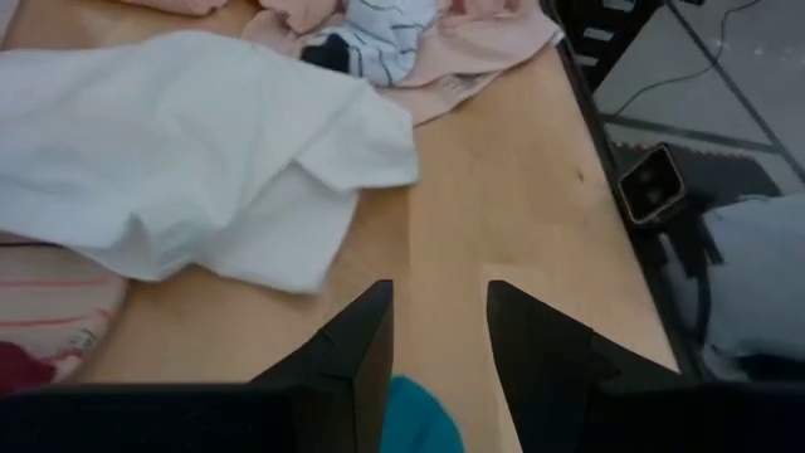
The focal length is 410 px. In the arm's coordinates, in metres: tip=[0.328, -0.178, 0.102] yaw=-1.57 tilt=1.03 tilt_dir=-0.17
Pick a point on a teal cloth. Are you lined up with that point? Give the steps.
Teal cloth: at (420, 432)
Going straight down, the gripper lands at: (370, 403)
Error right in the image ≈ 0.018 m
Error up in the image ≈ -0.015 m
Image right, in the arm's axes = (cos(yaw), sin(yaw)) = (cos(-1.57), sin(-1.57)) = (0.001, -1.000)
Image up, in the arm's axes = (-sin(yaw), cos(yaw)) = (1.000, 0.001)
Move = error right × image right + error up × image up = 0.018 × (0.001, -1.000) + (-0.015) × (1.000, 0.001) = (-0.015, -0.018) m
New position = tip + move = (0.328, -0.178) + (-0.015, -0.018) = (0.313, -0.196) m
Length of the move = √((-0.015)² + (-0.018)²) = 0.023 m
Lined up (within 0.02 m)? 0.023 ≥ 0.02, so no
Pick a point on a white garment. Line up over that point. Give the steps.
White garment: at (194, 150)
Going straight down, the gripper lands at: (370, 403)
Error right in the image ≈ -0.099 m
Error up in the image ≈ 0.096 m
Image right, in the arm's axes = (cos(yaw), sin(yaw)) = (cos(-1.57), sin(-1.57)) = (0.001, -1.000)
Image up, in the arm's axes = (-sin(yaw), cos(yaw)) = (1.000, 0.001)
Move = error right × image right + error up × image up = -0.099 × (0.001, -1.000) + 0.096 × (1.000, 0.001) = (0.096, 0.099) m
New position = tip + move = (0.328, -0.178) + (0.096, 0.099) = (0.424, -0.079) m
Length of the move = √(0.096² + 0.099²) = 0.138 m
Already lined up (within 0.02 m)? 0.138 ≥ 0.02, so no
